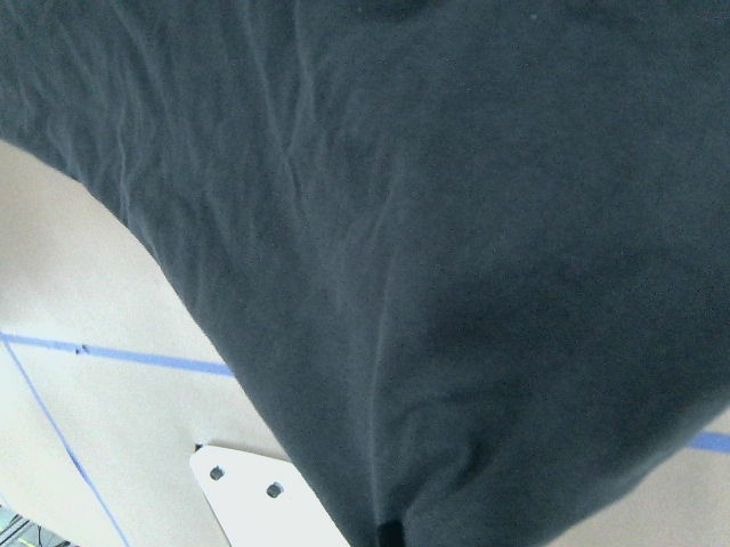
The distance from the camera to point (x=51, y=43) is 29.9 cm.
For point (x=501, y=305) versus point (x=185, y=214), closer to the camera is point (x=501, y=305).
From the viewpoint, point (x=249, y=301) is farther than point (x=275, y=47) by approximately 5.2 cm.
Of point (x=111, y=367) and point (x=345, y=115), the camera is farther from point (x=111, y=367).
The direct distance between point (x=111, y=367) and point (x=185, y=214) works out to 23.3 cm.
